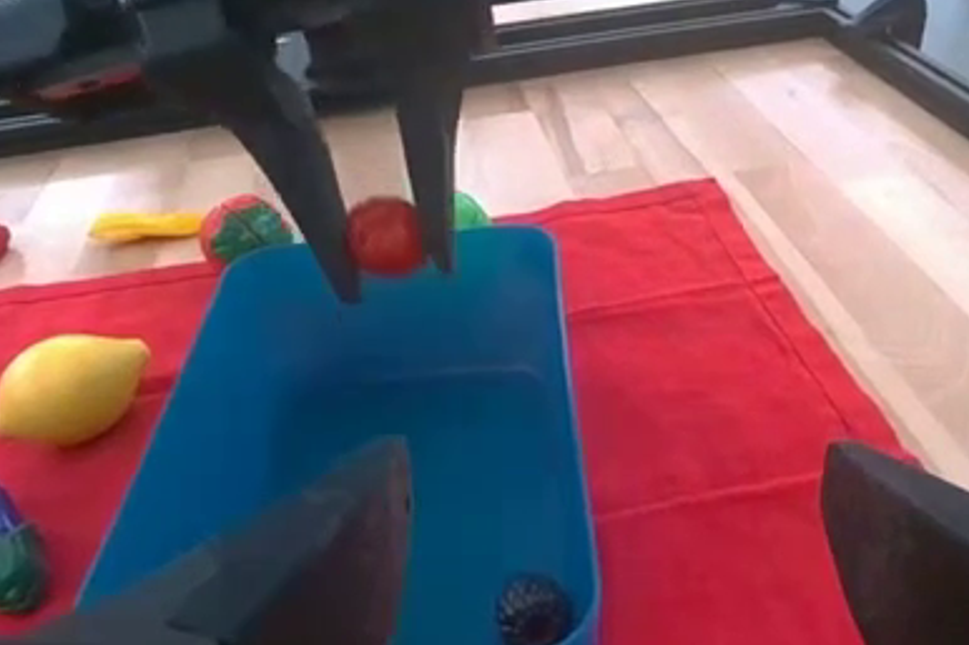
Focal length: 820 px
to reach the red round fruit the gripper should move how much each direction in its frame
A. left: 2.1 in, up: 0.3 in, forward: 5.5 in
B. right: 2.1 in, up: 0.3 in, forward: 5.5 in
A. left: 2.1 in, up: 0.3 in, forward: 5.5 in
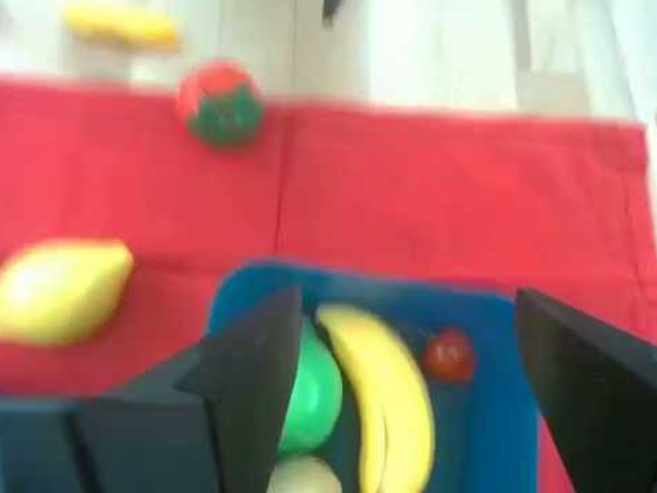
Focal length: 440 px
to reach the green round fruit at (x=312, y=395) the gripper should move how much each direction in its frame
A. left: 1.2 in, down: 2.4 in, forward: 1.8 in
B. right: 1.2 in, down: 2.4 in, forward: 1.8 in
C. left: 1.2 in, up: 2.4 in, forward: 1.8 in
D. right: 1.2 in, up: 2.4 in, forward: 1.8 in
A. left: 1.2 in, down: 2.4 in, forward: 1.8 in
